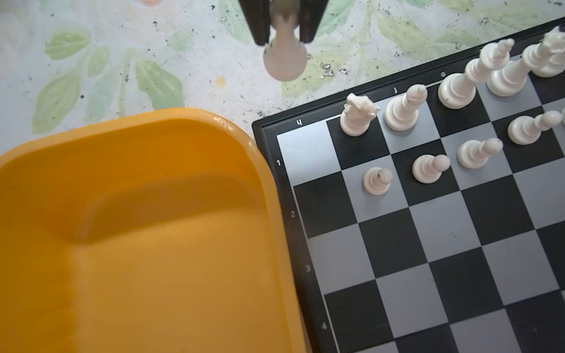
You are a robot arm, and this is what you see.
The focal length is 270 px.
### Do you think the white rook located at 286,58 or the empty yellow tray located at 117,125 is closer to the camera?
the white rook

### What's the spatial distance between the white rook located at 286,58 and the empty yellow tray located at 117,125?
8.9 cm

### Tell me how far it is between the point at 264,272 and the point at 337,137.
9.4 cm

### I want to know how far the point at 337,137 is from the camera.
17.3 cm

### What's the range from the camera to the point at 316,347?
15.7 cm

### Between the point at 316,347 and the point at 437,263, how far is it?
8.4 cm

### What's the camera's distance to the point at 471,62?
14.5 cm

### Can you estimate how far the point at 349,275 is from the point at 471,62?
12.8 cm

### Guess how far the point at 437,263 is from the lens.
15.7 cm

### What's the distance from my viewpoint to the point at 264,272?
17.5 cm

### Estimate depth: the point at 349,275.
16.1 cm

